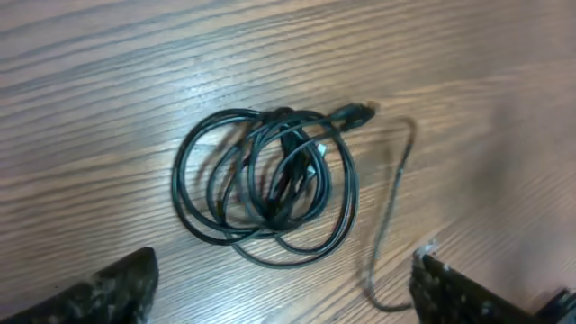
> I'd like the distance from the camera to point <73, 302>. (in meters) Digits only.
0.060
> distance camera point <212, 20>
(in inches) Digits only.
9.0
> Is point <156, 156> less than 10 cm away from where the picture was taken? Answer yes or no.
No
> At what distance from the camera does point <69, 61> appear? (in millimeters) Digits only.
190
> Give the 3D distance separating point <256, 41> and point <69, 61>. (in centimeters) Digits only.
13.3
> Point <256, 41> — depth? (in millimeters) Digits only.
243
